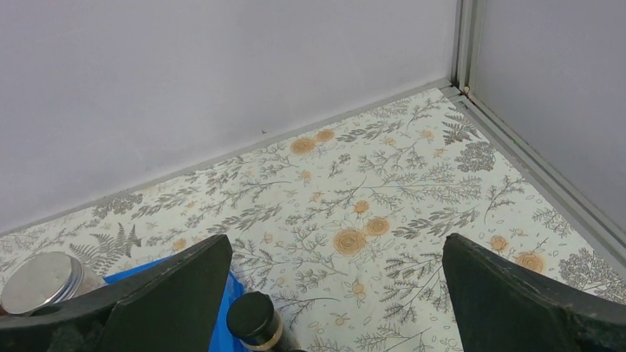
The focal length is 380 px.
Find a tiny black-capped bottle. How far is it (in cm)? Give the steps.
Pixel: (255, 322)
Endpoints: (240, 340), (280, 315)
Size in pixels = sqrt((280 - 240)^2 + (340 - 315)^2) = 47 px
Real size: about 3.7 cm
Distance = focal length * real size / size in pixels = 380 * 3.7 / 47 = 29.9 cm
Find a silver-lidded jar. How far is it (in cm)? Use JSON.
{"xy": [53, 278], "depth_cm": 30.3}
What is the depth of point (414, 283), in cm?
41.8
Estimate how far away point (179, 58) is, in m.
0.512
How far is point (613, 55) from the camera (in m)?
0.395
